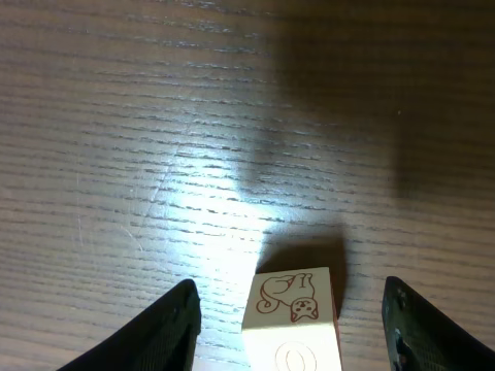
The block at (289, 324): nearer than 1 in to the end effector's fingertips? Yep
